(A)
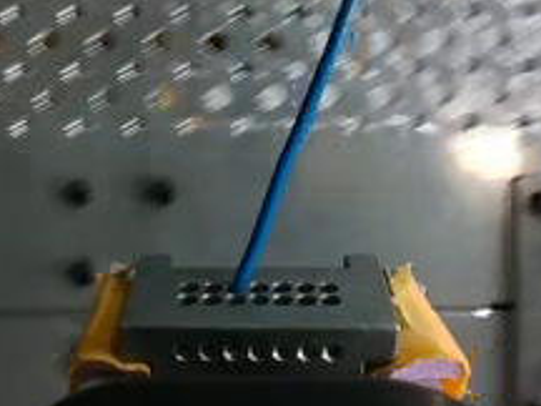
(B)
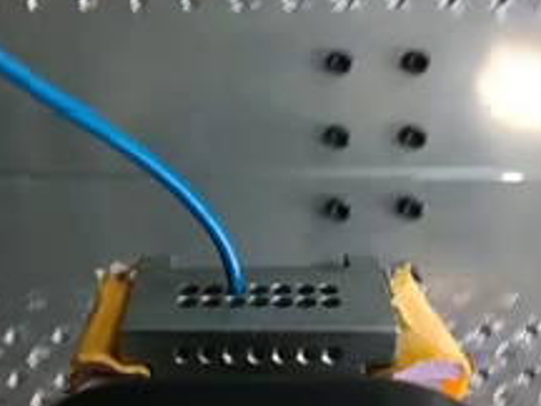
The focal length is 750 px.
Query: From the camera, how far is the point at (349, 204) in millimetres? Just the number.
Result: 311
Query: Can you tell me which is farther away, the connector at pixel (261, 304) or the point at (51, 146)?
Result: point at (51, 146)
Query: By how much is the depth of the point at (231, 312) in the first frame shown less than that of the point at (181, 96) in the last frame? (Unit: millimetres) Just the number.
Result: 186
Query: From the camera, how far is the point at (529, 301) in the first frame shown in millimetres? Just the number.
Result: 283
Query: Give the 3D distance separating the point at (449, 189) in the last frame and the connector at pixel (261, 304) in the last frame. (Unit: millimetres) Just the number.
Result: 210
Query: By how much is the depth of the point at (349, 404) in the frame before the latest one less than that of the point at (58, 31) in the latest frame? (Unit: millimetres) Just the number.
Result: 214
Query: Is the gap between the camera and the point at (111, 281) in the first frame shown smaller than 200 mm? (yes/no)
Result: yes
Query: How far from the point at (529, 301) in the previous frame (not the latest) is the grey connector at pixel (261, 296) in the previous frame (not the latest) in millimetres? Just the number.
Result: 193
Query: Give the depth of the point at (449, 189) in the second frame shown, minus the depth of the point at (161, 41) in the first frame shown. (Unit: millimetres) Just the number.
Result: 46
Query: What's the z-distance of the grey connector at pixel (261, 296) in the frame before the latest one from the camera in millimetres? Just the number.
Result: 118
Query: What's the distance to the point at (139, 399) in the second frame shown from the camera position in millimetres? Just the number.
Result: 81
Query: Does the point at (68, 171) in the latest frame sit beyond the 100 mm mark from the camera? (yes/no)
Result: yes
